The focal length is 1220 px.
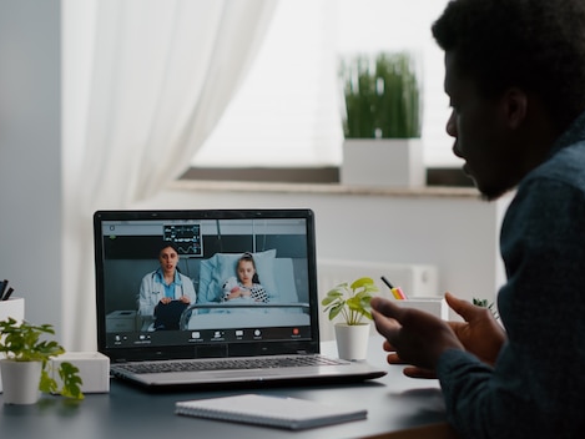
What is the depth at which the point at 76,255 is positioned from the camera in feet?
13.4

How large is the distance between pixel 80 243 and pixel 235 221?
2.07m

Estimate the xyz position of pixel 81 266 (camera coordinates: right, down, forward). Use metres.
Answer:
(-0.71, 0.16, 4.07)

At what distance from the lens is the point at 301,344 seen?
2124 millimetres

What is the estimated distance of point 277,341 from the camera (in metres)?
2.11

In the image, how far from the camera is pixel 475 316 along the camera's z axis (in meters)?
1.92

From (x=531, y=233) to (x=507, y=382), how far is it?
0.58 feet

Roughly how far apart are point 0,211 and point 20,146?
265 mm

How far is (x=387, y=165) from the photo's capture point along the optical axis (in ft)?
12.2

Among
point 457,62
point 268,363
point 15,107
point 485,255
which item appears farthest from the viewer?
point 15,107

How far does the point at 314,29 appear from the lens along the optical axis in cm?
408

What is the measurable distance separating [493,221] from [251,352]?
157cm

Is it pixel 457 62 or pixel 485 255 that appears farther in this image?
pixel 485 255

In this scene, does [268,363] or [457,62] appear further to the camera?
[268,363]

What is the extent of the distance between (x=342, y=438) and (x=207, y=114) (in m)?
2.43

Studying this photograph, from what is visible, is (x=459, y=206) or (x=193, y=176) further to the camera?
(x=193, y=176)

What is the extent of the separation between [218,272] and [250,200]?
6.77 feet

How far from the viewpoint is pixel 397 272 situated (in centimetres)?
362

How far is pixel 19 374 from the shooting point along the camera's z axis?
1.73 metres

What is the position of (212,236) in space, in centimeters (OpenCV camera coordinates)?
(-14, 3, 209)

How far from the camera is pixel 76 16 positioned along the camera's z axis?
4042 millimetres

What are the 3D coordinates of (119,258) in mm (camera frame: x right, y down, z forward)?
(-292, 66, 2038)

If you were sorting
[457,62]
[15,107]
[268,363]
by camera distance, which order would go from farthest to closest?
[15,107] > [268,363] > [457,62]
